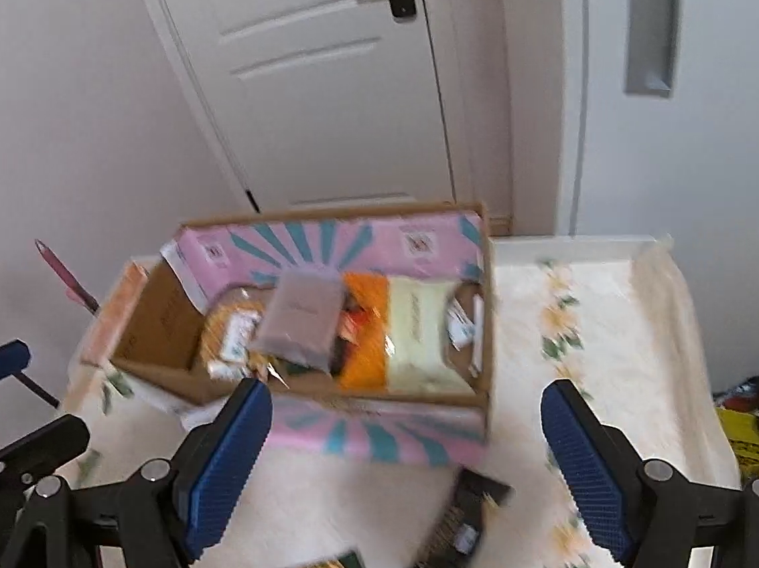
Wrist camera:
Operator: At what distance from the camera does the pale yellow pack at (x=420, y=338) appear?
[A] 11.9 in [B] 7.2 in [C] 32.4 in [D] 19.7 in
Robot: A
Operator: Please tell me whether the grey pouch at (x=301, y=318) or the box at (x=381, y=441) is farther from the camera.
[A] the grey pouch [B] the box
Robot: A
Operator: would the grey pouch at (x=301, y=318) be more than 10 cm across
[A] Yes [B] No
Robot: B
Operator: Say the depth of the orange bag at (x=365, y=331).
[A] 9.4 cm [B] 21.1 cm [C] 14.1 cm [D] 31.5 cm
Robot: D
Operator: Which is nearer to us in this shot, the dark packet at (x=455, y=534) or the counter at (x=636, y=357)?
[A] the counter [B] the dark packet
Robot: B
